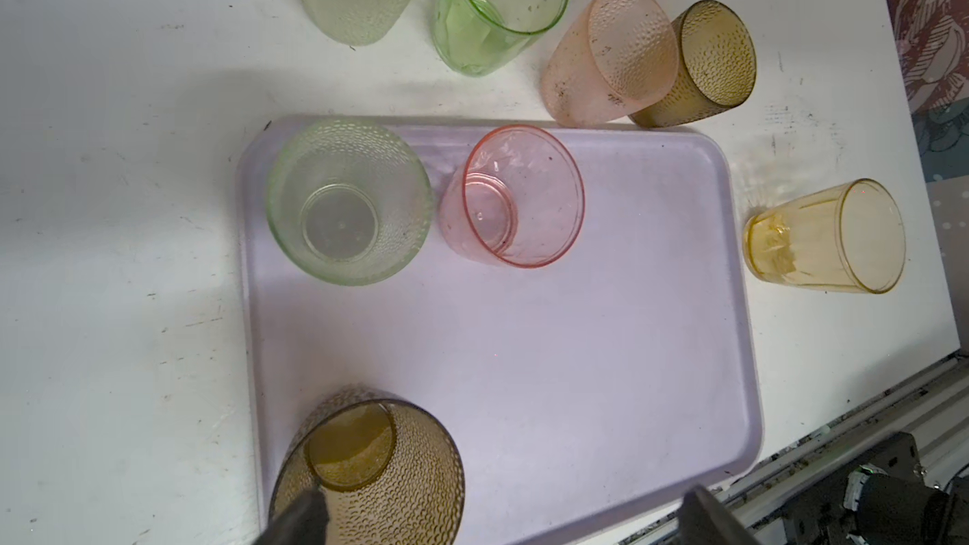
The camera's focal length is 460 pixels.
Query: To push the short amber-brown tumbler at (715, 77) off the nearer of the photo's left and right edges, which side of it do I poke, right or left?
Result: Left.
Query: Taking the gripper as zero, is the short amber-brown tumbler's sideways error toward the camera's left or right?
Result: Right.
